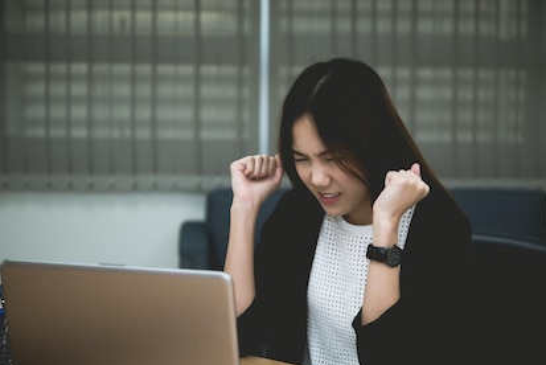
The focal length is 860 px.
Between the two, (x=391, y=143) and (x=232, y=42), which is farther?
(x=232, y=42)

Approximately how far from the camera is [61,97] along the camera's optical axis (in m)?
3.70

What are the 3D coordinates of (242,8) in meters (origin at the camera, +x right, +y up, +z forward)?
(-0.13, 0.75, 3.72)

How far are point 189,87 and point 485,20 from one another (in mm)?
1318

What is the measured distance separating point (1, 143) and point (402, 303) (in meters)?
2.64

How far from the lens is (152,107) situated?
372 cm

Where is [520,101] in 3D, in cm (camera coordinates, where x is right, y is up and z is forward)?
(108, 36, 378)

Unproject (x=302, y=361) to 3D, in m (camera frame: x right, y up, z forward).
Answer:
(0.06, -0.36, 1.74)

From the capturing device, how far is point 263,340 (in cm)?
172

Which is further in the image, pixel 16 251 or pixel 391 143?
pixel 16 251

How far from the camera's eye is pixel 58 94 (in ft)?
12.1

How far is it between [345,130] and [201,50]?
2187mm

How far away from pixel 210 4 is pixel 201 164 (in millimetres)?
684

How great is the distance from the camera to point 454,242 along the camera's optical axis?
1.60 metres

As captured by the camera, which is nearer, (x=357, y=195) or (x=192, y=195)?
(x=357, y=195)

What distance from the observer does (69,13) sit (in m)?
3.68

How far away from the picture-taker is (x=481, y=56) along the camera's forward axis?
3.76 metres

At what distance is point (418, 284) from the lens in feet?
5.18

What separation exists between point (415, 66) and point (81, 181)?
5.01 feet

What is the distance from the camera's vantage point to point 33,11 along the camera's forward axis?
12.1 ft

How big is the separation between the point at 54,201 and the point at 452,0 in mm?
1935
